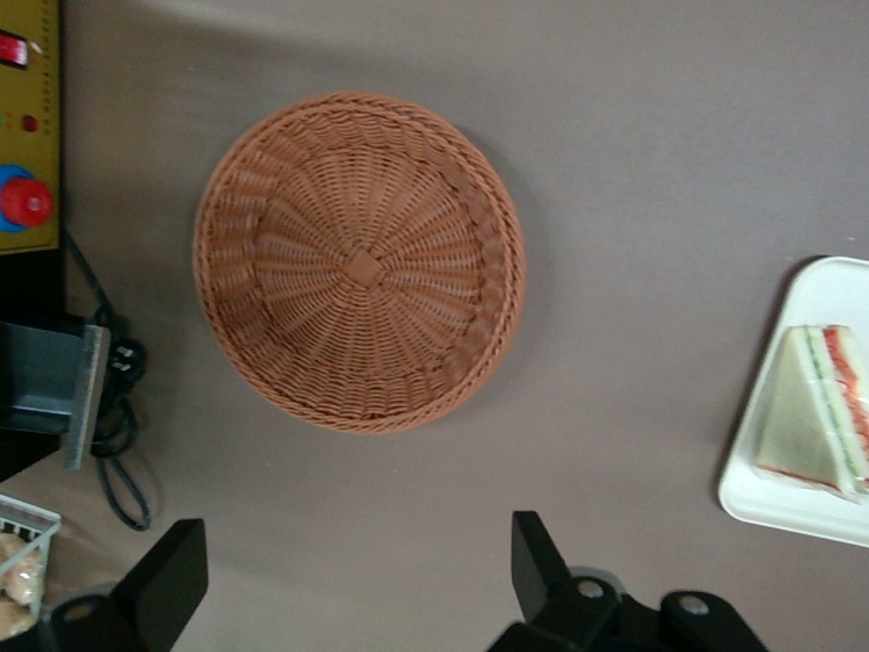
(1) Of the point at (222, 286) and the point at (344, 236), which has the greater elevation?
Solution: the point at (222, 286)
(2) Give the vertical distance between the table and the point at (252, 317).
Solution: 2.7 centimeters
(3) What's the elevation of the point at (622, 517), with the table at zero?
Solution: 0.0 centimeters
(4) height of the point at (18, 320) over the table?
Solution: 7.1 centimeters
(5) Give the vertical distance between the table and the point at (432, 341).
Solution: 1.6 centimeters
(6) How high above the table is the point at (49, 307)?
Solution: 2.4 centimeters
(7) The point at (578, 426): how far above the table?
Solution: 0.0 centimeters
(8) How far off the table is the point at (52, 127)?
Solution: 2.2 centimeters
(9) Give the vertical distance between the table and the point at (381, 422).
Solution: 5.8 centimeters
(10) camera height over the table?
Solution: 49.6 centimeters
